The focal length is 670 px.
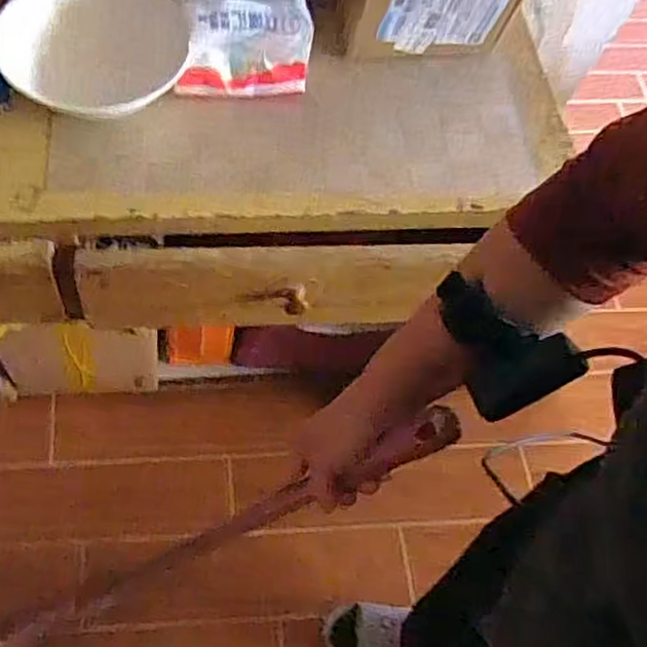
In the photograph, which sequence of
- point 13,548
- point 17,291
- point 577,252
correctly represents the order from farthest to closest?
point 13,548 > point 17,291 > point 577,252

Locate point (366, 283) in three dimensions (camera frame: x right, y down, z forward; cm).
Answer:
(4.0, -4.2, 74.4)

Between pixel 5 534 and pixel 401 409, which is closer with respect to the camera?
pixel 401 409

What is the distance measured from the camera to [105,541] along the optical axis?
1.199 meters

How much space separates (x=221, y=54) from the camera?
0.699 m

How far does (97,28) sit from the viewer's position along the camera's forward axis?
2.190 feet

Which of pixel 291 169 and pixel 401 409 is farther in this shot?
pixel 291 169

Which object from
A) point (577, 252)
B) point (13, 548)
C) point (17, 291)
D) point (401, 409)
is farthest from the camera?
point (13, 548)

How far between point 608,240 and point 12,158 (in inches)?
21.18

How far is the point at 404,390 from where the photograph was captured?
19.92 inches

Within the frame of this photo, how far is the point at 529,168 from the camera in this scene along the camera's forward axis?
776 mm

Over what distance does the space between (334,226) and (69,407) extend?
0.790 m

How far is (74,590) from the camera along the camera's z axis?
3.715 feet

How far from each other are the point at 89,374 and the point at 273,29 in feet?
2.637

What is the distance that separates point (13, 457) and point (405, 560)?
77.6cm

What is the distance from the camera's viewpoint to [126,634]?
112.6cm

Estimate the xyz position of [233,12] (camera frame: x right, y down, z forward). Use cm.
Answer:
(-9.5, -31.4, 68.3)

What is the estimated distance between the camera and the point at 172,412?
131.8cm

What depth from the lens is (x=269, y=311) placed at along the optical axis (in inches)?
30.99

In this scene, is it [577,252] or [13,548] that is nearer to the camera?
[577,252]

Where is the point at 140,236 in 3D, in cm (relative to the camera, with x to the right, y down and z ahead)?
(-19.2, -8.9, 67.4)

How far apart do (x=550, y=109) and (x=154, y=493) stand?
931 mm

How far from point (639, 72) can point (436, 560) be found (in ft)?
4.780
